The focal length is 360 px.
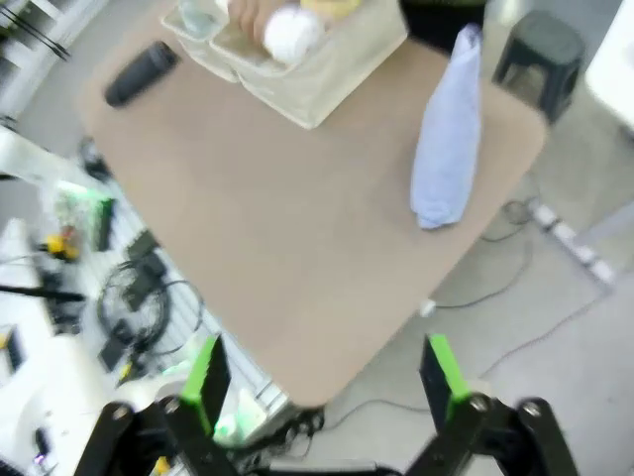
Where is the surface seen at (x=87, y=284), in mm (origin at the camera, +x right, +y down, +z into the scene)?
(-661, 105, 885)

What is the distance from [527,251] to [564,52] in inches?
30.82

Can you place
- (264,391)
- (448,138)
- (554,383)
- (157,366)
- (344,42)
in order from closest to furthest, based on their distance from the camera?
(448,138)
(344,42)
(264,391)
(157,366)
(554,383)

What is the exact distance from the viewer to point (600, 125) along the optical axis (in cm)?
123.0

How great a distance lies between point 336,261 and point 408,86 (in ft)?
1.05

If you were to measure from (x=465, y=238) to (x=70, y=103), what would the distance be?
330.7 centimetres

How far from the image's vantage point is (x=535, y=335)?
117.6 cm

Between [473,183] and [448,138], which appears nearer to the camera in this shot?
[448,138]

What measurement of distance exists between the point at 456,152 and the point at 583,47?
3.774 ft

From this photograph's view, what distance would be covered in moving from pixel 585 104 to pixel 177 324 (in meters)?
1.87

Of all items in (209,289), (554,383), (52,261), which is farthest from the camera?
(554,383)

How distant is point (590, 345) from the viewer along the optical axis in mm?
1091

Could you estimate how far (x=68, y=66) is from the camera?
2.68 meters

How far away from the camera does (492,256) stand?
128.4 cm

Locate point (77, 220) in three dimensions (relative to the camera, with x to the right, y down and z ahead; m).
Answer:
(-0.742, -0.083, 0.940)

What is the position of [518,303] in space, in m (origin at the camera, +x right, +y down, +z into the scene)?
(0.766, 0.215, 1.220)

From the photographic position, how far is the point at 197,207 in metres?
0.63

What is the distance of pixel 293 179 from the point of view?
583mm

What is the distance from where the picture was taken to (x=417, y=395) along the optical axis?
4.169 feet

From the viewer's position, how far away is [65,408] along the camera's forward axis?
1.095ft

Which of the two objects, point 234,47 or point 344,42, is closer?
point 344,42

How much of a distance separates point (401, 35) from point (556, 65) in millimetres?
820

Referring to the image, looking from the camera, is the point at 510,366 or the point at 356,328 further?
the point at 510,366
